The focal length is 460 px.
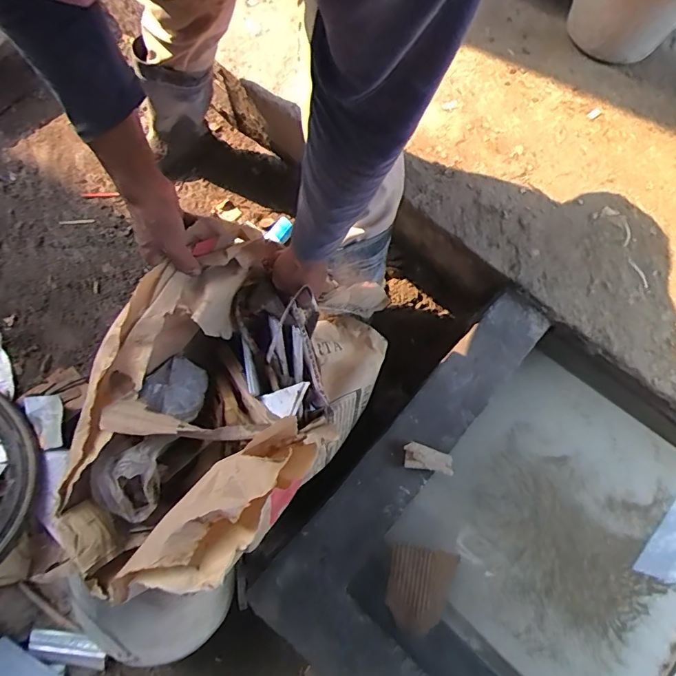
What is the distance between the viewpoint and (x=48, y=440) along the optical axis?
0.961 metres

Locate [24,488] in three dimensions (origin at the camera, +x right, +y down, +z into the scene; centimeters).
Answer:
(-63.6, 30.5, 94.0)

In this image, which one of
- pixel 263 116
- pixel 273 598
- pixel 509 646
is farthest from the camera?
pixel 263 116

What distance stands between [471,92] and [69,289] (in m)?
1.040

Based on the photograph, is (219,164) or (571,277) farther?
(219,164)

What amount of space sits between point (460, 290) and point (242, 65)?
0.704m

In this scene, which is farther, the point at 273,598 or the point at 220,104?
the point at 220,104

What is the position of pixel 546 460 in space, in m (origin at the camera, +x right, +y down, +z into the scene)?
(0.415, 0.244, 0.925)

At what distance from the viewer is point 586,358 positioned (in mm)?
889

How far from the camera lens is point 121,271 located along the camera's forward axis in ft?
3.729

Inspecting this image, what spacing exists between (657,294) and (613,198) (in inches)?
8.31

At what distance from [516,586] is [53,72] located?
3.330ft

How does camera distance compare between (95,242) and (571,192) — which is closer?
(571,192)

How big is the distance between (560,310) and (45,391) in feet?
3.521

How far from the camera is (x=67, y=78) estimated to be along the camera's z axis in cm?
46.8

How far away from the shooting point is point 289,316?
664mm

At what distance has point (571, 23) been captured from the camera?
1029 mm

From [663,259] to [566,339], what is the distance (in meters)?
0.235

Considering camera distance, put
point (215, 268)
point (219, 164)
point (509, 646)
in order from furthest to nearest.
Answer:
point (219, 164), point (509, 646), point (215, 268)

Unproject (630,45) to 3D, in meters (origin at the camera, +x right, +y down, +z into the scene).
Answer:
(0.614, -0.614, 0.974)

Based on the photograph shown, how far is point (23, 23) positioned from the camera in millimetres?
434

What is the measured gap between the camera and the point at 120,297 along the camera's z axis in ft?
3.696

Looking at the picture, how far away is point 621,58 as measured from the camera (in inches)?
39.77
